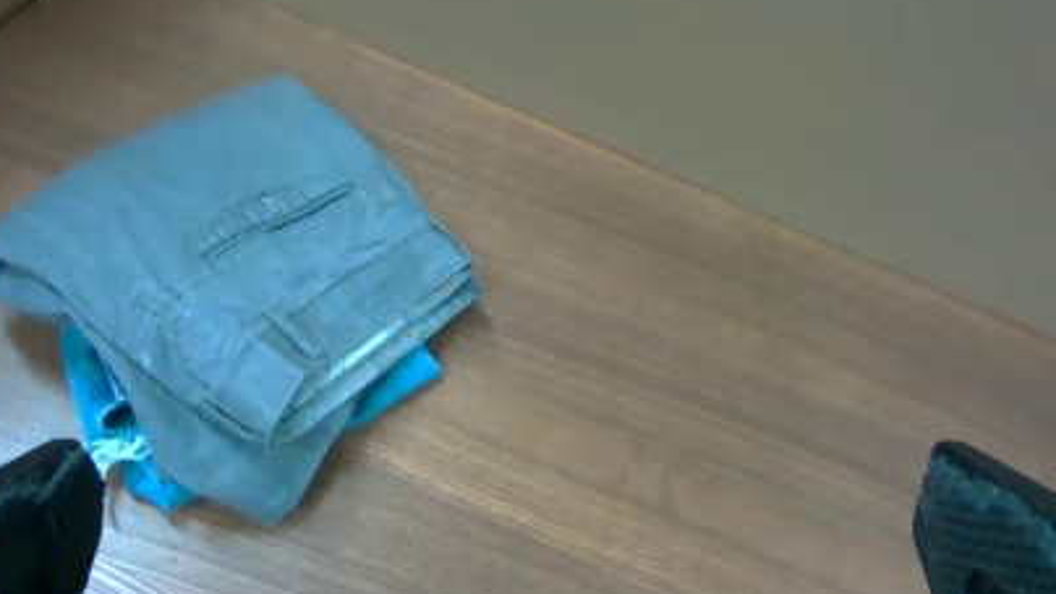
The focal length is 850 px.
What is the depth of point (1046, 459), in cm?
72.4
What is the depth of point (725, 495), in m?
0.629
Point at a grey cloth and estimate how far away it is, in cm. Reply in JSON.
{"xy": [236, 247], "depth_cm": 54.7}
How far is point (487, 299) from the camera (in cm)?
68.2
